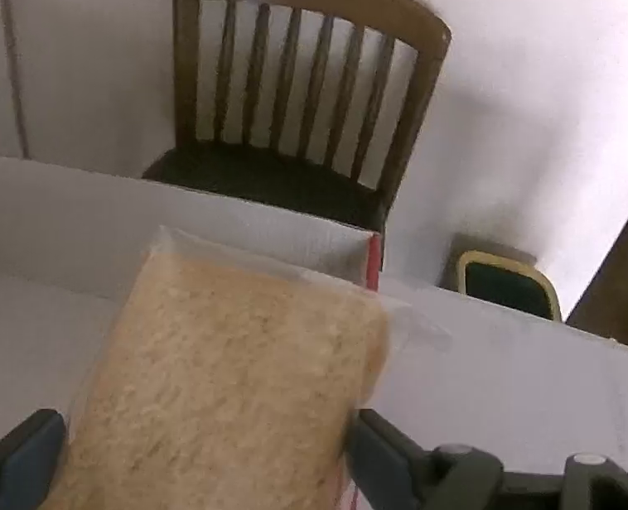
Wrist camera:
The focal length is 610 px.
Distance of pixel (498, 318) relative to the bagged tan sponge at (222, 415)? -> 37.0 centimetres
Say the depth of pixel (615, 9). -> It's about 91.3 centimetres away.
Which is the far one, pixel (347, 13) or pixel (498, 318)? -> That would be pixel (347, 13).
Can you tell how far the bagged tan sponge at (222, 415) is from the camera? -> About 13.8 centimetres.
